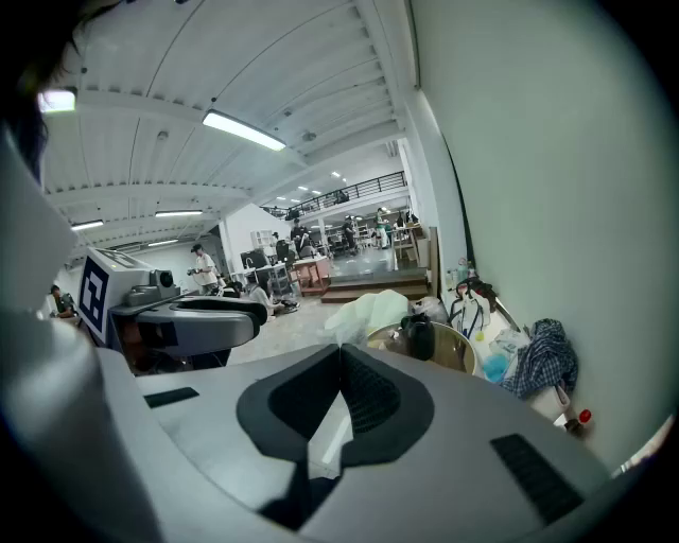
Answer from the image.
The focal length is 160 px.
### Verify: the point at [445, 301] has smaller depth from the camera than the point at [234, 217]. True or false?
true

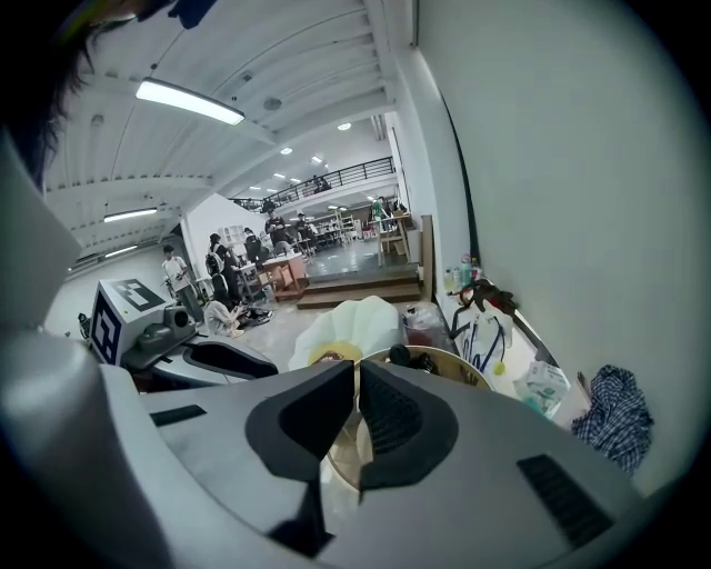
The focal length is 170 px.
### Verify: the point at [253, 263] has smaller depth from the camera than the point at [504, 347]. True or false?
false

